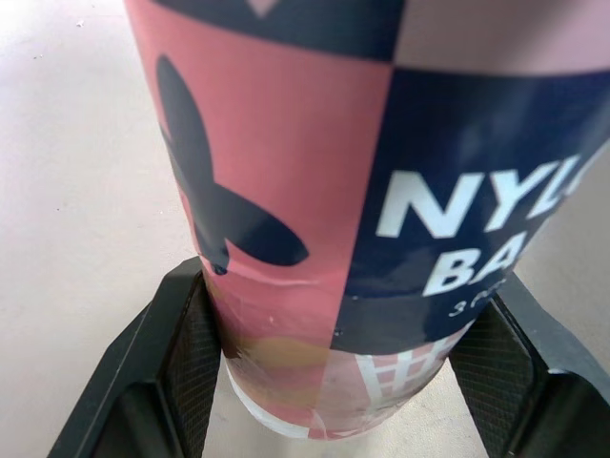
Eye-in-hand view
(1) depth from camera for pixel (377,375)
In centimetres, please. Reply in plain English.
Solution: The depth is 6.6cm.
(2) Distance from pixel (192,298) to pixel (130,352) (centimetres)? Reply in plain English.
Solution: Straight line: 1.4cm.
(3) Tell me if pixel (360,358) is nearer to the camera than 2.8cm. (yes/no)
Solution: no
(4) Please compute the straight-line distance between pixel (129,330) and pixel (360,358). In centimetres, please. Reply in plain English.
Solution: Estimated: 4.0cm.
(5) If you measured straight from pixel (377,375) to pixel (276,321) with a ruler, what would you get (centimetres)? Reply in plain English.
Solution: It's about 2.1cm.
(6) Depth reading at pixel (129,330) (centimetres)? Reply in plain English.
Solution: Estimated at 6.4cm.
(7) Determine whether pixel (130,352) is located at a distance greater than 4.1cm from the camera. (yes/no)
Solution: yes
